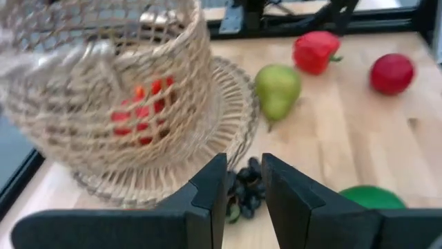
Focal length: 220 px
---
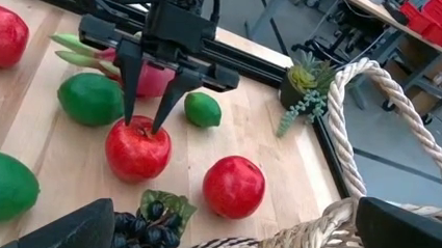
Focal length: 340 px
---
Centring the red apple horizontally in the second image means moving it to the right.
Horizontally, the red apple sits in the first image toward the right.
